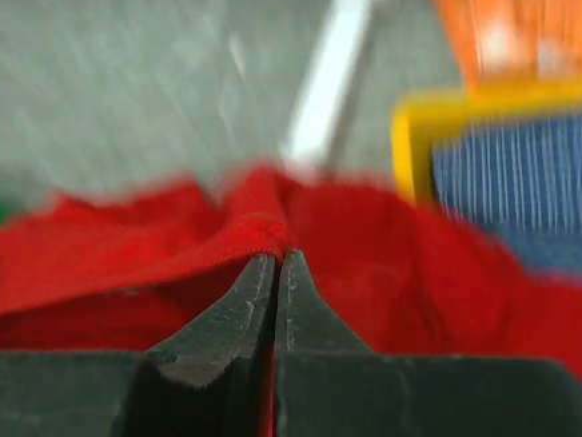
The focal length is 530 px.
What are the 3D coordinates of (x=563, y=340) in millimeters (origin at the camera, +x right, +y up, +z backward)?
(122, -54, -234)

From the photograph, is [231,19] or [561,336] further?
[231,19]

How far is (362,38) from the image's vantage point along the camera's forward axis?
416 mm

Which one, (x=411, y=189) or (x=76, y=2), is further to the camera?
(x=76, y=2)

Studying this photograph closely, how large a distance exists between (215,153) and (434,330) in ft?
0.84

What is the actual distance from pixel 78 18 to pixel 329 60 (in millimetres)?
276

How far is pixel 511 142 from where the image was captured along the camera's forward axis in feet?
1.07

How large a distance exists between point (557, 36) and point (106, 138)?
0.37m

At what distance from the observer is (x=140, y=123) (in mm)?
459

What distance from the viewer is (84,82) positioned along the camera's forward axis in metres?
0.49

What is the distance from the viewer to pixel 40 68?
1.664ft

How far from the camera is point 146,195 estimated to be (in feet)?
1.40

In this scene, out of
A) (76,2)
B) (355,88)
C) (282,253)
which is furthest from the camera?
(76,2)

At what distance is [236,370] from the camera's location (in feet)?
0.23

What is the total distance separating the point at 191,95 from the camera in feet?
1.50

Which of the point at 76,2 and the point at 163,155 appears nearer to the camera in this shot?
the point at 163,155

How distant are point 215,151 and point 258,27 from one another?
0.12 metres

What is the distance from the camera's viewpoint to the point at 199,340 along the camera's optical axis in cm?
8.5

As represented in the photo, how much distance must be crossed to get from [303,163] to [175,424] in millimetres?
345

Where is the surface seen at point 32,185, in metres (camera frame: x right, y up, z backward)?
(-0.229, 0.030, -0.464)

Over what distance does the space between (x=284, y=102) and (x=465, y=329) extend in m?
0.26

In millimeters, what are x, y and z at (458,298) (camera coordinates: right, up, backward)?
(78, -37, -243)

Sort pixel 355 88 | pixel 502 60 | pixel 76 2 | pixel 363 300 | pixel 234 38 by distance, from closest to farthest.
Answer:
pixel 363 300
pixel 502 60
pixel 355 88
pixel 234 38
pixel 76 2
